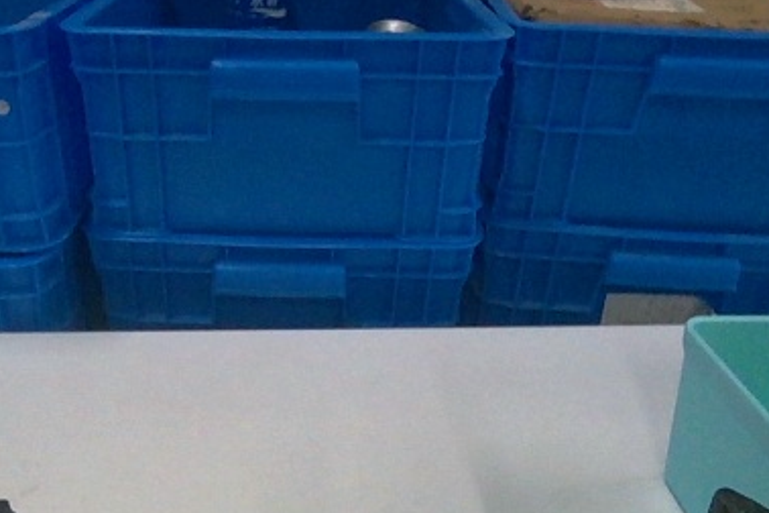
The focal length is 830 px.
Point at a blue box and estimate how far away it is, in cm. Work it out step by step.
Location: (161, 279)
Endpoints: (100, 278), (466, 278)
Size in pixels = 466 - 100 = 366 px
Real size ~ 29.0 cm
Distance from the camera = focal length * real size / size in pixels = 830 * 29.0 / 366 = 65.8 cm
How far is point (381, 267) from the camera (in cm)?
64.2
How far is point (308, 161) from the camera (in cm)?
60.2
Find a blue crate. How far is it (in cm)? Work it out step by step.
Location: (328, 127)
Endpoints: (84, 89), (489, 98)
Size in pixels = sqrt((489 - 84)**2 + (98 - 89)**2) = 405 px
Real size ~ 28.4 cm
Distance from the camera = focal length * real size / size in pixels = 830 * 28.4 / 405 = 58.2 cm
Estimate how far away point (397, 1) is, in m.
0.911
